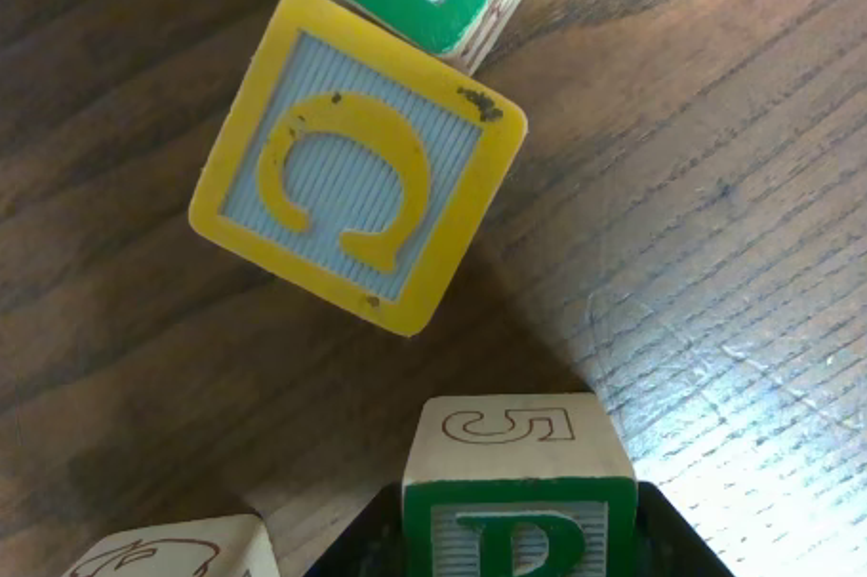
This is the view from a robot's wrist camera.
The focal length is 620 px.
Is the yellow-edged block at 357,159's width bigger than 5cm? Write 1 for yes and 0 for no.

0

